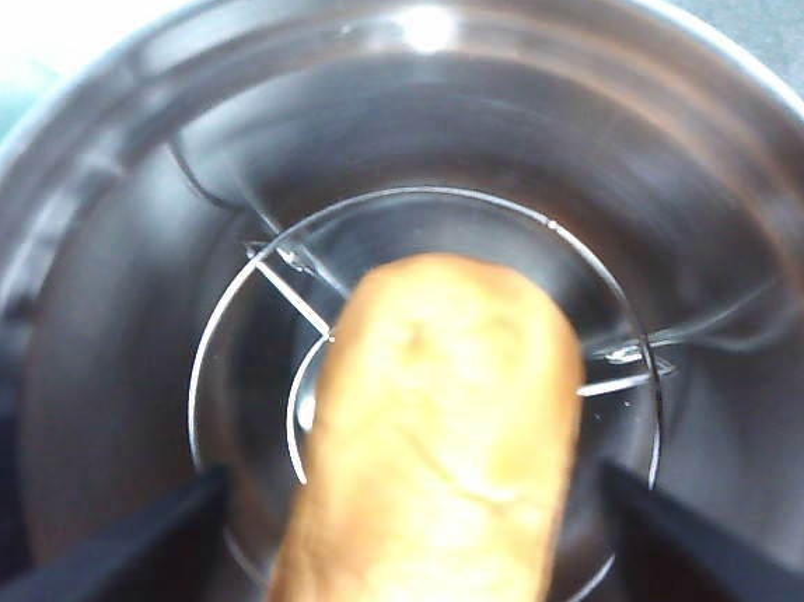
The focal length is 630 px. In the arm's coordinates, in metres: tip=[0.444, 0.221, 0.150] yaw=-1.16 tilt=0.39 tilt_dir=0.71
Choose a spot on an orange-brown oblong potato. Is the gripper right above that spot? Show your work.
Orange-brown oblong potato: pixel (437, 475)
Going straight down, the gripper lands at: (418, 482)
Error right in the image ≈ 0.006 m
Error up in the image ≈ 0.005 m
Image right, in the arm's axes = (cos(yaw), sin(yaw)) = (cos(-1.16), sin(-1.16)) = (0.399, -0.917)
Image up, in the arm's axes = (-sin(yaw), cos(yaw)) = (0.917, 0.399)
Move = error right · image right + error up · image up = 0.006 · (0.399, -0.917) + 0.005 · (0.917, 0.399) = (0.007, -0.004) m
Goal = tip + move = (0.444, 0.221) + (0.007, -0.004) = (0.451, 0.217) m
Distance to move = √(0.007² + (-0.004)²) = 0.008 m
Lined up (within 0.02 m)? 0.008 < 0.02, so yes
